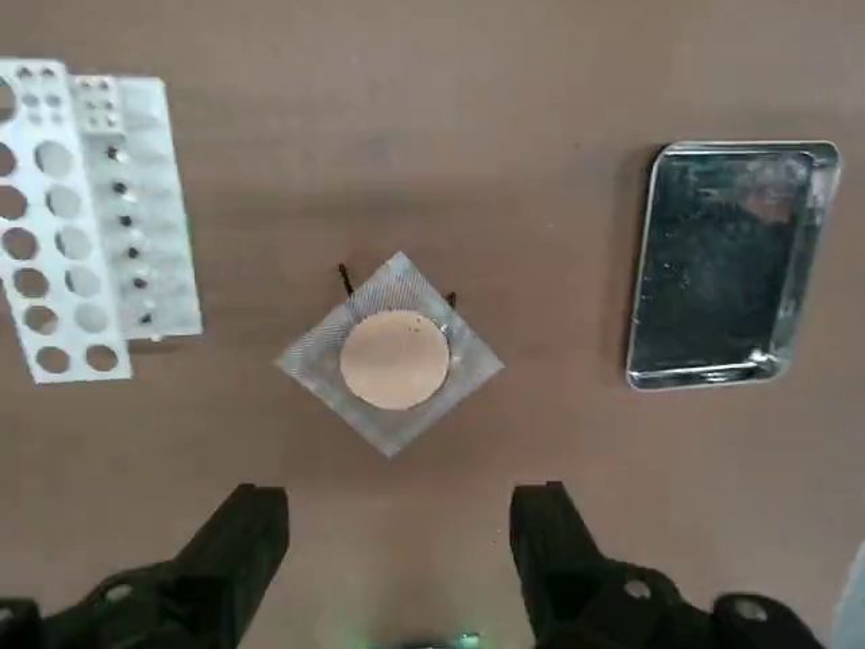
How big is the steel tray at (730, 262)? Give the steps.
Physical span: about 26.8 cm
Opposite edges: (715, 385), (749, 140)
Span in pixels = sqrt((749 - 715)^2 + (385 - 140)^2) = 247 px
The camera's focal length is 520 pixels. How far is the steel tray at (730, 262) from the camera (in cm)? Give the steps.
Depth = focal length * physical span / span in pixels = 520 * 26.8 / 247 = 56.4 cm
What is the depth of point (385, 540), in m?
0.621
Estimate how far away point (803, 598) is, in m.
0.790
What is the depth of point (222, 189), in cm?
45.5
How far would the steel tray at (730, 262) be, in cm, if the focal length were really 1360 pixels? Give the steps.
Depth = focal length * physical span / span in pixels = 1360 * 26.8 / 247 = 147.6 cm
